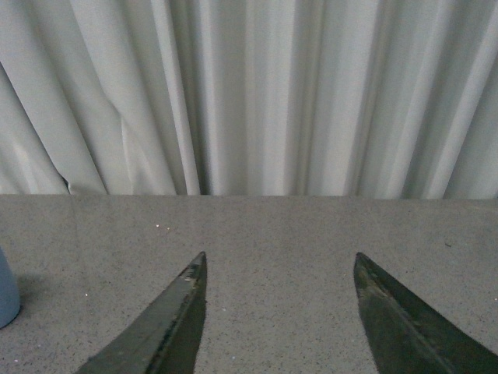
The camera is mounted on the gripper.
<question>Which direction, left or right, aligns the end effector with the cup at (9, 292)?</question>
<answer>Left</answer>
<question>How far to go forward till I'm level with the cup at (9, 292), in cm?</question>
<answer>20 centimeters</answer>
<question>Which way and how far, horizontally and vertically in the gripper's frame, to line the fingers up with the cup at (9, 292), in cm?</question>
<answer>Left by 31 centimeters / down by 24 centimeters</answer>
